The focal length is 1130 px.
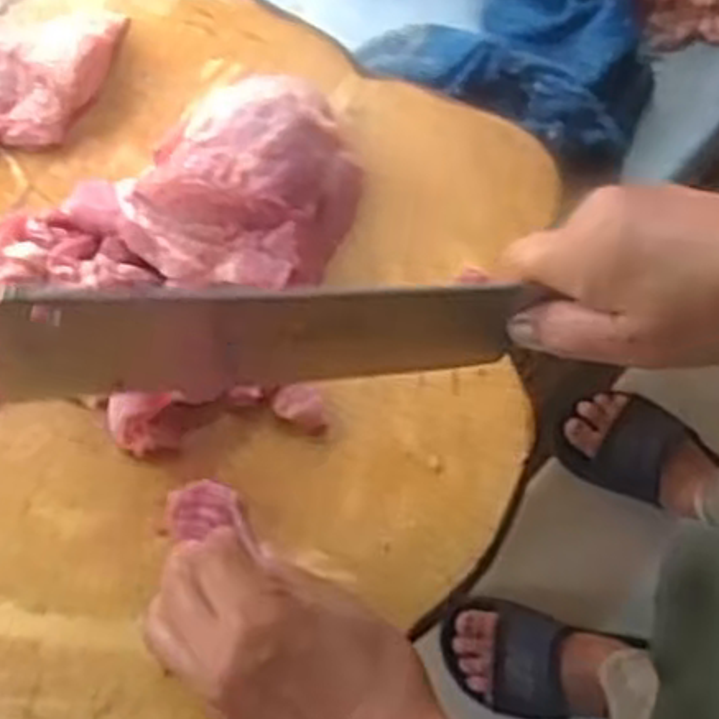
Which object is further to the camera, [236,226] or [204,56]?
[204,56]

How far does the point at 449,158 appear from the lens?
60.6cm

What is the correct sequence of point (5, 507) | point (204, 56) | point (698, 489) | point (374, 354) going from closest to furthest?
point (374, 354) → point (5, 507) → point (204, 56) → point (698, 489)

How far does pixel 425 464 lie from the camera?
0.564 metres

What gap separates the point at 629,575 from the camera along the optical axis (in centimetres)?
129.5

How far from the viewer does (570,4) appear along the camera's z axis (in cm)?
68.5

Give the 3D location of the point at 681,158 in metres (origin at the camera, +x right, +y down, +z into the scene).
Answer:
(0.202, -0.126, 0.702)

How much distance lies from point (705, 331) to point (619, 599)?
909 mm

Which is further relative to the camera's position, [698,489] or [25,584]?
[698,489]

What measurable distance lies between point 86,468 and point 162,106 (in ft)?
0.648

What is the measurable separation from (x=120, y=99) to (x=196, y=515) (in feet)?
0.758

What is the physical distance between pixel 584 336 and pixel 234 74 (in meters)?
0.268

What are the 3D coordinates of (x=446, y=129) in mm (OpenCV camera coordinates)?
(48, -126, 607)

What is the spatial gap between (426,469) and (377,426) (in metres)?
0.031

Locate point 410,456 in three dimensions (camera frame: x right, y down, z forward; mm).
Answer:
(25, 45, 566)

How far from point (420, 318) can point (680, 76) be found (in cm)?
34.2

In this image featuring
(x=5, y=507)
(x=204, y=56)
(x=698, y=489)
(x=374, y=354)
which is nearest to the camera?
(x=374, y=354)

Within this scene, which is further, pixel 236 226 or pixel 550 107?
pixel 550 107

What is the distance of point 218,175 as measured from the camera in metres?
0.552

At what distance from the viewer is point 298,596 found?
0.492m

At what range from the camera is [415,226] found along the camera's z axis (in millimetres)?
602

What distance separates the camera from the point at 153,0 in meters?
0.622

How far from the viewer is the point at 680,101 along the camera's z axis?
2.302 feet
